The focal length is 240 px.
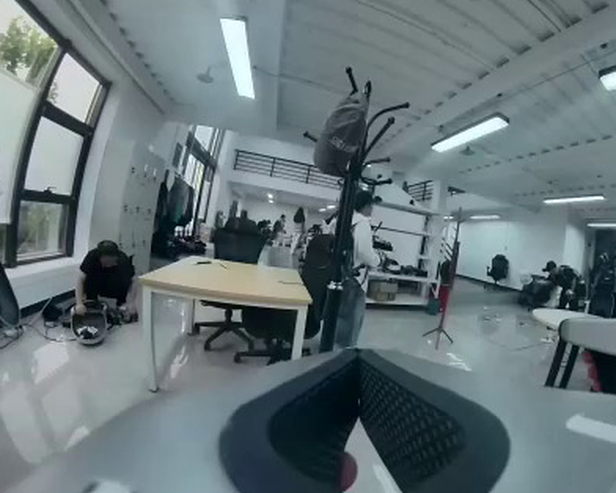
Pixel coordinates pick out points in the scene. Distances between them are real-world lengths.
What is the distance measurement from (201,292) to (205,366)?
839 millimetres

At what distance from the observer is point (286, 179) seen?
196.99 inches

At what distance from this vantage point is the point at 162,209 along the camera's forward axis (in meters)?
3.808

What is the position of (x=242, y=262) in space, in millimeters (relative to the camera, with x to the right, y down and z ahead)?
(-641, 162, 2334)

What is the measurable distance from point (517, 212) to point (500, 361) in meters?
4.071

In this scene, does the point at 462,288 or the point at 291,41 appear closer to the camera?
the point at 291,41

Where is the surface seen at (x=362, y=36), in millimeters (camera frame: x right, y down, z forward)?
(377, -1768, 1539)

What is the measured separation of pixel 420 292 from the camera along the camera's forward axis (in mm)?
4109

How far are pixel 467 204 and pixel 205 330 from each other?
16.842 feet

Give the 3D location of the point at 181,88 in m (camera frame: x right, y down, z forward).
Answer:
(-1.896, -2.206, 2.899)

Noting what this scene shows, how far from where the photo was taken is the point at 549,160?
7.286 ft

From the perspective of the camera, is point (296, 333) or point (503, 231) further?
point (503, 231)

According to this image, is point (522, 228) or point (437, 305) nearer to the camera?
point (437, 305)

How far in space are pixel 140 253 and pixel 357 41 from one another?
11.631ft

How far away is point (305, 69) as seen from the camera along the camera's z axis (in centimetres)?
219.3

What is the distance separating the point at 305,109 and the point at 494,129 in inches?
95.25

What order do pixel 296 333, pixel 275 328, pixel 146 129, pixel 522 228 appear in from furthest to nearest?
pixel 522 228, pixel 146 129, pixel 275 328, pixel 296 333

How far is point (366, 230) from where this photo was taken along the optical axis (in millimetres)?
1920

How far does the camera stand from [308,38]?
1.710 m

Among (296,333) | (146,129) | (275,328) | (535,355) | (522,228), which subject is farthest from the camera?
(522,228)

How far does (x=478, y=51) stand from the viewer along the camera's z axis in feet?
4.042

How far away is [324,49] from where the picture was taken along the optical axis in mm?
1811

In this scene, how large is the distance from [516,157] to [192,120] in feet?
16.936
